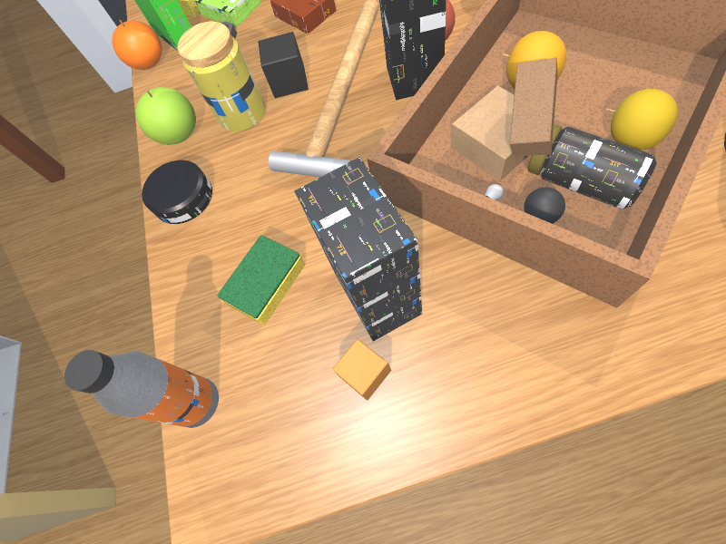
The z-distance from the camera to the jar seen at column 594, row 167 is 450 mm.
The photo places the box seen at column 487, row 134 at a depth of 504 mm.
The camera depth at the spot at pixel column 228, row 103 is 575 mm.
Of the block seen at column 362, row 369 and the spot at pixel column 459, row 92, the lower depth value goes to the block seen at column 362, row 369.
